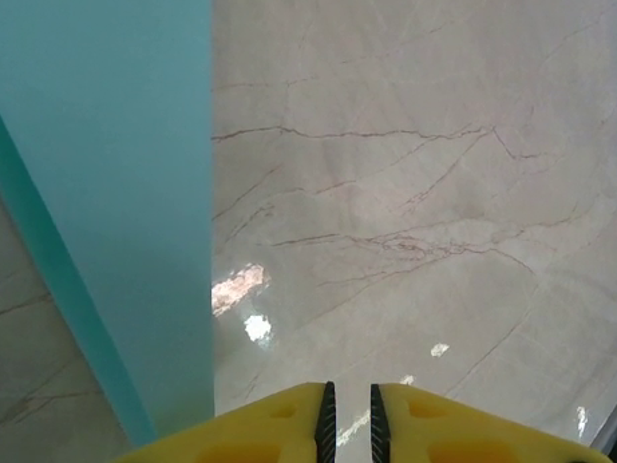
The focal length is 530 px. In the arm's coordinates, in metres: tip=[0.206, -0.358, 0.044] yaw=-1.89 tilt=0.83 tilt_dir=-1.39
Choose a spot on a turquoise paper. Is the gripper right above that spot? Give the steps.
Turquoise paper: pixel (68, 2)
Going straight down, the gripper lands at: (265, 368)
Gap right in the image ~ -0.038 m
Gap up in the image ~ 0.067 m
Image right, in the arm's axes = (cos(yaw), sin(yaw)) = (cos(-1.89), sin(-1.89)) = (-0.314, -0.949)
Image up, in the arm's axes = (-sin(yaw), cos(yaw)) = (0.949, -0.314)
Move = gap right * image right + gap up * image up = -0.038 * (-0.314, -0.949) + 0.067 * (0.949, -0.314) = (0.076, 0.015) m
New position = tip + move = (0.206, -0.358) + (0.076, 0.015) = (0.282, -0.343) m
Length of the move = sqrt(0.076**2 + 0.015**2) = 0.077 m
Lined up (within 0.02 m)? 0.077 >= 0.02, so no
